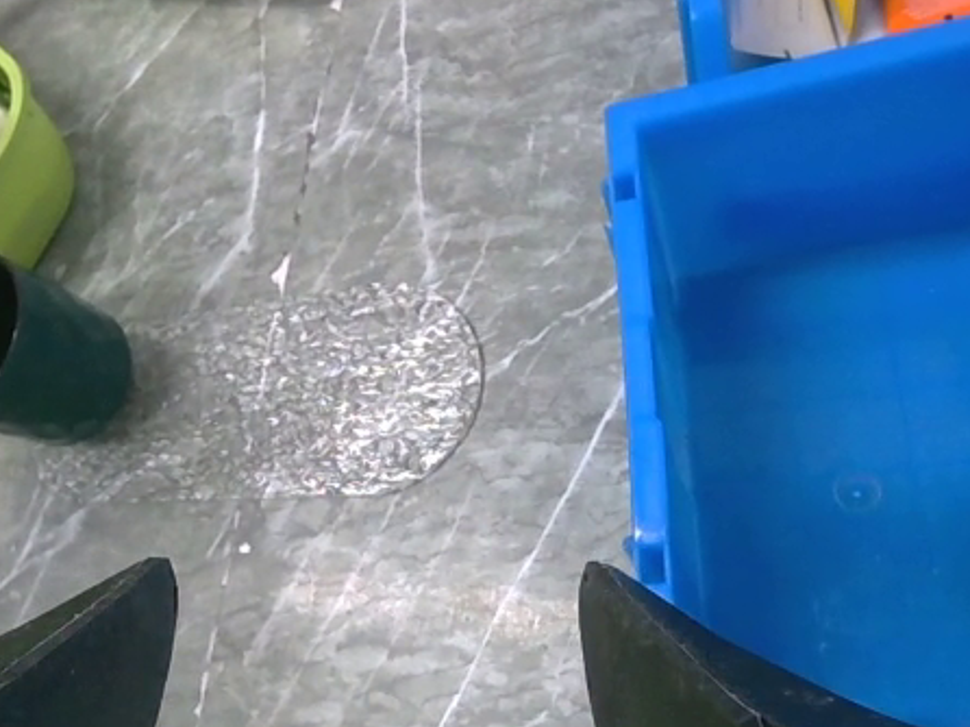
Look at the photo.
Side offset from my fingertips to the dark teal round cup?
18.0 centimetres to the left

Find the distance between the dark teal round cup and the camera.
roughly 43.5 centimetres

